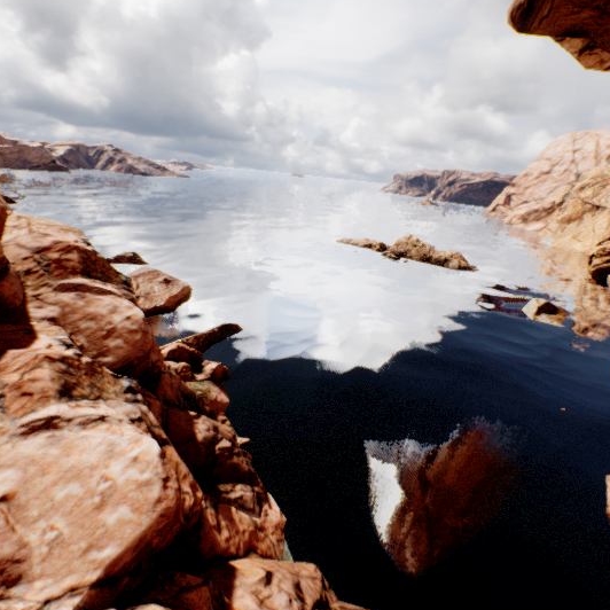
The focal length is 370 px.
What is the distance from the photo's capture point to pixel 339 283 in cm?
3082

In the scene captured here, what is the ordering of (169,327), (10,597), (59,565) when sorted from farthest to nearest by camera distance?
(169,327) > (59,565) > (10,597)

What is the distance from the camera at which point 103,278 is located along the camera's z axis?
9.80 metres

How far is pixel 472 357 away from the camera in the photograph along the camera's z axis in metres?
20.1

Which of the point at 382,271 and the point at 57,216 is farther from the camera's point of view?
the point at 57,216

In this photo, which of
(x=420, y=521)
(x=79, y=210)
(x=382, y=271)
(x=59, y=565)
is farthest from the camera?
(x=79, y=210)

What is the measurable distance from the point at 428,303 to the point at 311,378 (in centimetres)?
1526

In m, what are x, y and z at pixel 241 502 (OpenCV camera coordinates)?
(-1.60, 4.98, 9.39)

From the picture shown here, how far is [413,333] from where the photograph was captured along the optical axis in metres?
22.5

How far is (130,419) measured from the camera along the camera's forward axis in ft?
21.2

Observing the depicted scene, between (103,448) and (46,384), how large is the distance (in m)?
1.62

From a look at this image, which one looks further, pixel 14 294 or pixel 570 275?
pixel 570 275

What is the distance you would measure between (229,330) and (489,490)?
13522mm

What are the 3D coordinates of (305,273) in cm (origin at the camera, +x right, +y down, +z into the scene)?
(7, -287, 3285)

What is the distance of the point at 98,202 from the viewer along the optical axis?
62190 mm

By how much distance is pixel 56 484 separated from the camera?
502 cm

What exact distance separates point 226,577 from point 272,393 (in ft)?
28.5

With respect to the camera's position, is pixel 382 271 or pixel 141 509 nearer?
pixel 141 509

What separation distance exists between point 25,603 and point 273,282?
25822mm

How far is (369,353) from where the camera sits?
19.4 m

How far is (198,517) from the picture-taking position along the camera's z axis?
22.5 feet

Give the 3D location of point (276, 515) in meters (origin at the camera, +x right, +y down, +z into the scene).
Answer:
(-0.74, 5.56, 9.86)

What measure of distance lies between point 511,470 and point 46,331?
14.0 m
